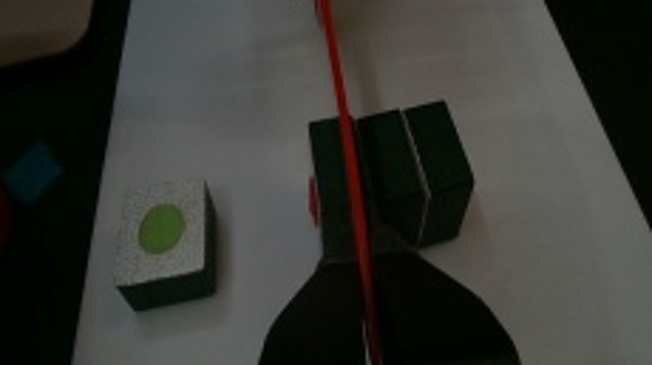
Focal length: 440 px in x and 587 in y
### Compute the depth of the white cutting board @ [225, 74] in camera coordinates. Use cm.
24.0 centimetres

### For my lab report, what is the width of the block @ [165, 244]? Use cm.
3.7 centimetres

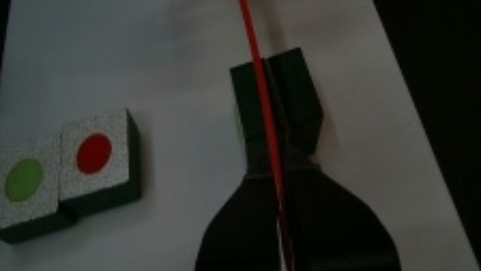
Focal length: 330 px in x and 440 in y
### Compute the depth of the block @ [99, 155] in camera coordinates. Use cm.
17.1 centimetres

